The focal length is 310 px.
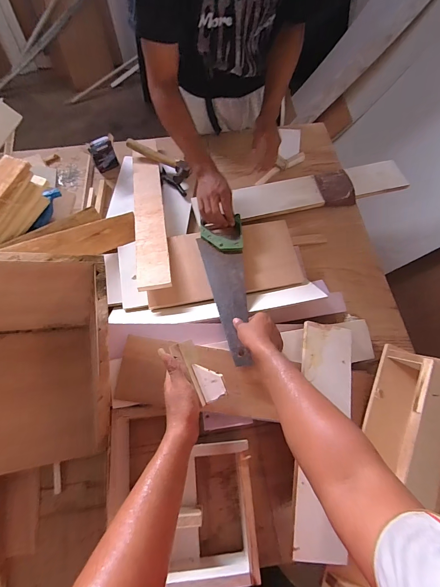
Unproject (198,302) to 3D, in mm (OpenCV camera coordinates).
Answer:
(-50, 22, 732)

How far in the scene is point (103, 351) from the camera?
1.719 feet

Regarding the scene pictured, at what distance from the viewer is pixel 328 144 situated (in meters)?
1.00

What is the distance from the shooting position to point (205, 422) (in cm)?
63.1

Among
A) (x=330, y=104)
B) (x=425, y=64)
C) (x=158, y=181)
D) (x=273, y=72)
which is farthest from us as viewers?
(x=330, y=104)

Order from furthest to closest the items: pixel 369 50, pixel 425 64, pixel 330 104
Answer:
1. pixel 330 104
2. pixel 369 50
3. pixel 425 64

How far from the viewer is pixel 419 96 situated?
137.0 centimetres

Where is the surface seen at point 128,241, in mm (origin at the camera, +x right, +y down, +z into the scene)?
(-248, -143, 837)

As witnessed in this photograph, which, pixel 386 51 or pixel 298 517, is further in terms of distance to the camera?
pixel 386 51

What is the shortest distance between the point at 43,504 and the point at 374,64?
6.898 ft

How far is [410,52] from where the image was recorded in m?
1.37

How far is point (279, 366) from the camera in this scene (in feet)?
1.67

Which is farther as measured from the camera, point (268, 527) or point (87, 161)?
point (87, 161)

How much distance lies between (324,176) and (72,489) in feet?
3.32

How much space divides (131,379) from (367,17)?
201.5cm

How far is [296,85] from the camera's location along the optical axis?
2146 millimetres

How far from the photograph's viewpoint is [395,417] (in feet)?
2.06

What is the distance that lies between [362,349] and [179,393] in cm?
45.8

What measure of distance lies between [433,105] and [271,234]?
1.11 m

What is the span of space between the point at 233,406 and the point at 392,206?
1.36 meters

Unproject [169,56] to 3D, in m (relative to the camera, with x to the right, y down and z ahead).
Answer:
(-0.117, -0.546, 0.710)

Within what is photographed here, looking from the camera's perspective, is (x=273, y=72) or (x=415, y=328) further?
(x=415, y=328)

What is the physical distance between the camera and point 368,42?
148.6cm
